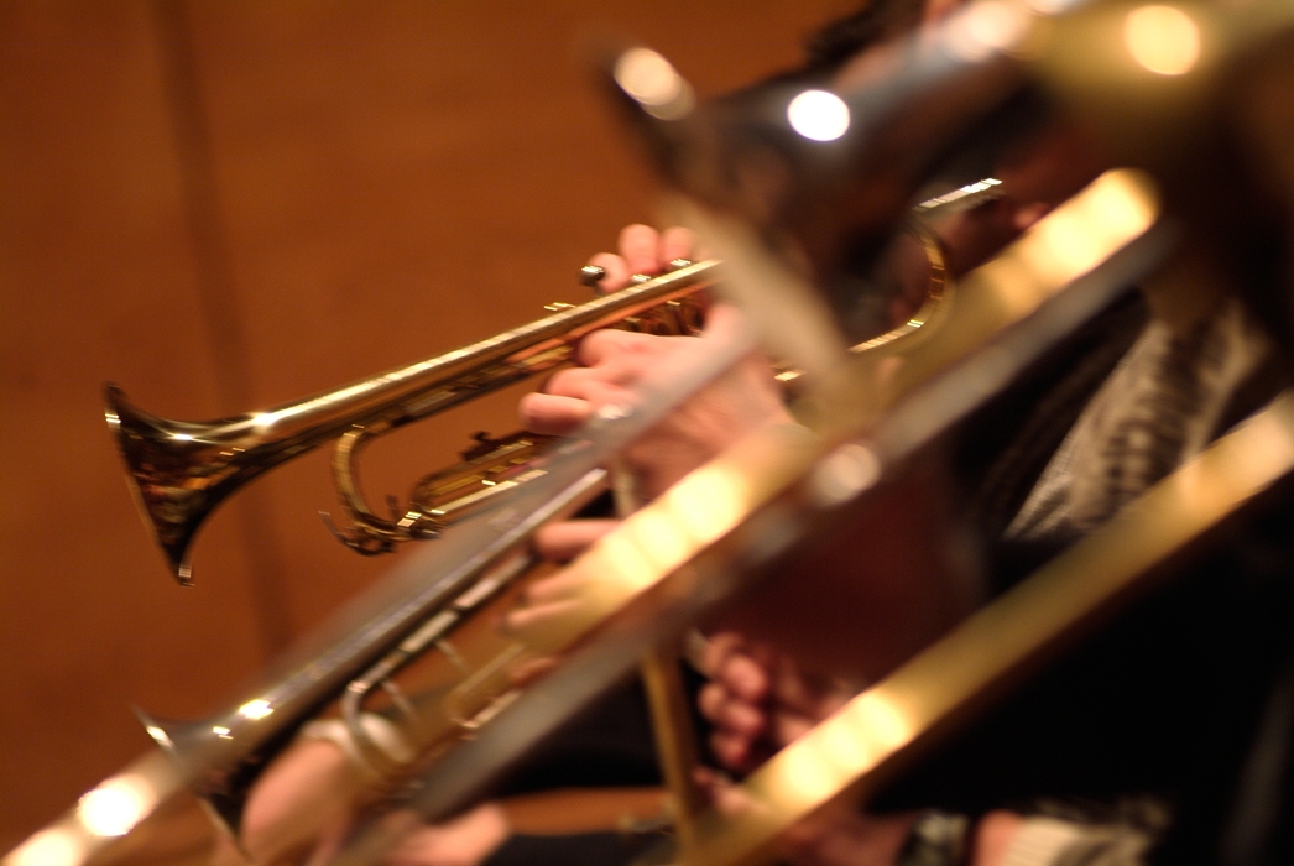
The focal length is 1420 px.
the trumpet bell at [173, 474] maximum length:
4.8 inches.
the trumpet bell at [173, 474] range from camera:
31.6 inches.
